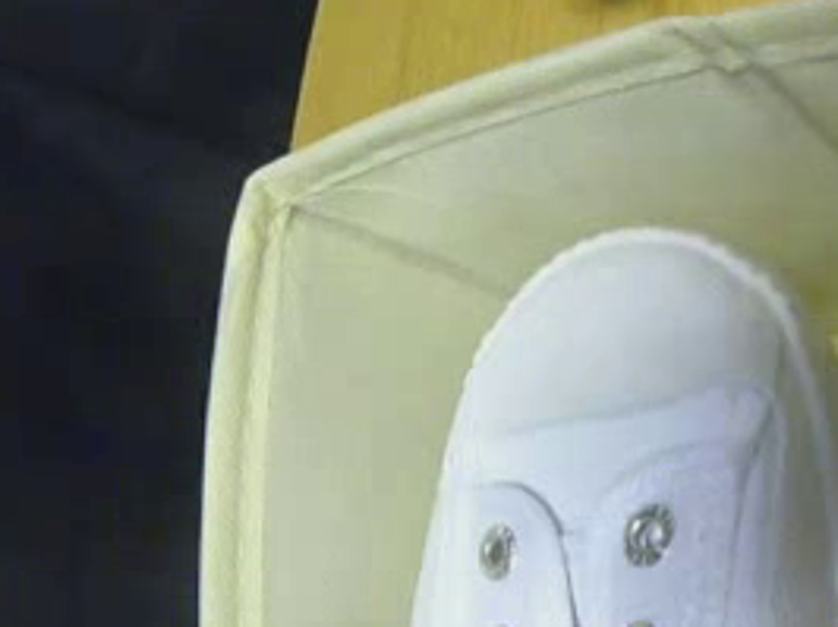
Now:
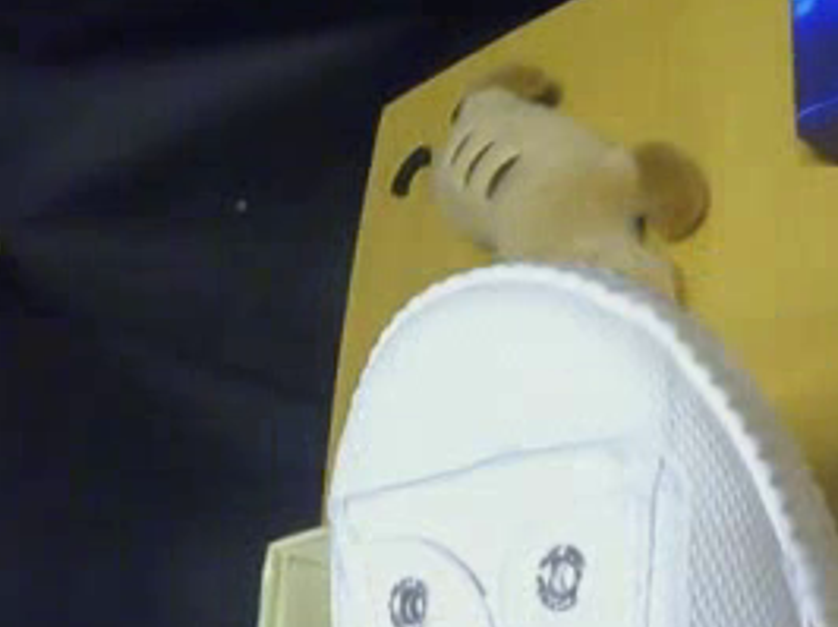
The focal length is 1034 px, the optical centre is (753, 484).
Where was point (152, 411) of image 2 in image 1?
[36, 175]
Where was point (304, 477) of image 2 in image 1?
[220, 255]
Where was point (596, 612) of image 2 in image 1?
moved
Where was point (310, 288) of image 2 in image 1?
out of view
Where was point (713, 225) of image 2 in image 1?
out of view
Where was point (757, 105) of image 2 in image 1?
out of view
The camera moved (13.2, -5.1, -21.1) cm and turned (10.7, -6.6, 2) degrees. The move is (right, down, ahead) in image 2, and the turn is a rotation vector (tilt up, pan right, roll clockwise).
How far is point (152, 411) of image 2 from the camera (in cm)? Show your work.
In image 1: (36, 175)
Lens distortion: too large to triangulate
Depth by eye ≈ 102.3 cm
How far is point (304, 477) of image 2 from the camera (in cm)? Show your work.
In image 1: (220, 255)
Lens distortion: too large to triangulate
Depth by eye ≈ 113.7 cm
